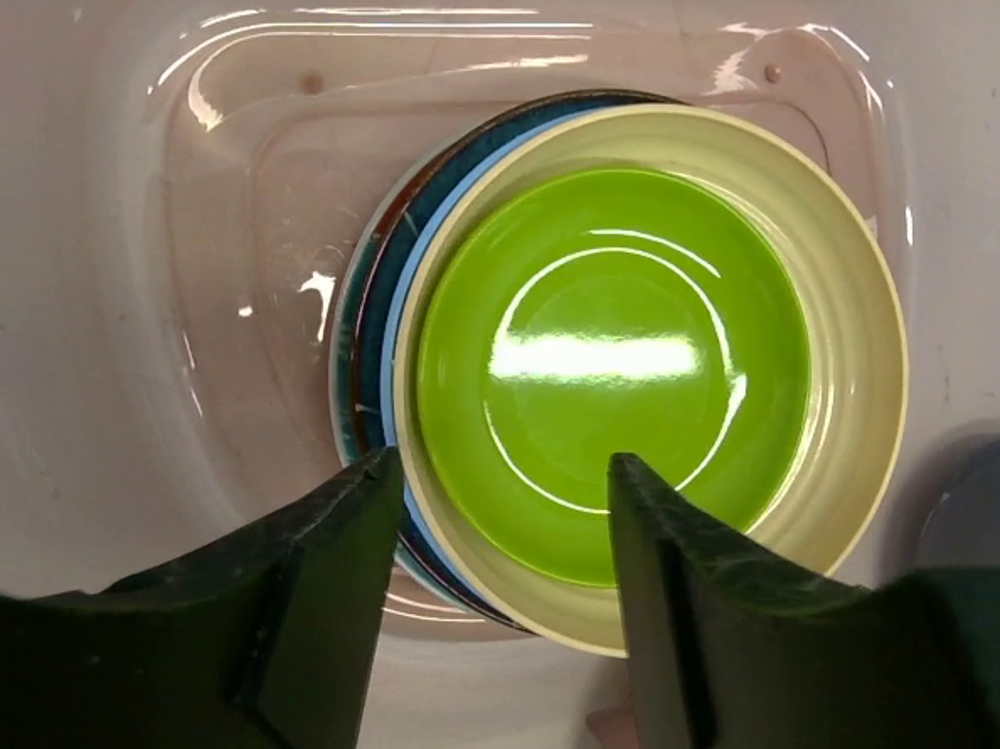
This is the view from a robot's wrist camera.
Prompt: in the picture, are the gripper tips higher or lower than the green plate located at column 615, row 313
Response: lower

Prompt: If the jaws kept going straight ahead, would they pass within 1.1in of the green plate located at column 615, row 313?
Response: no

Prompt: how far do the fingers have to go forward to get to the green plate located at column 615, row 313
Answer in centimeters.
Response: 8.8cm

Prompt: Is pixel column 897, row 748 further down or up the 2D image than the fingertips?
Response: down

